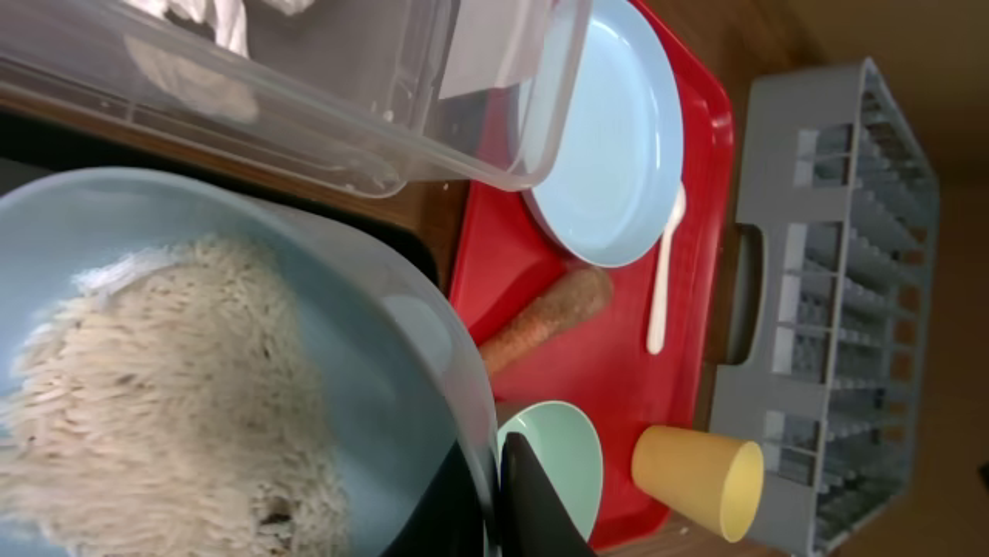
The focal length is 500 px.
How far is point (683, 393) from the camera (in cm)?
46.1
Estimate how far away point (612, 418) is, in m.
0.398
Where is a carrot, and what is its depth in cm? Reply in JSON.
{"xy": [575, 299], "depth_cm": 31.6}
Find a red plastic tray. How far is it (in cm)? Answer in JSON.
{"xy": [595, 370], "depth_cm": 38.1}
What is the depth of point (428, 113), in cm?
25.1
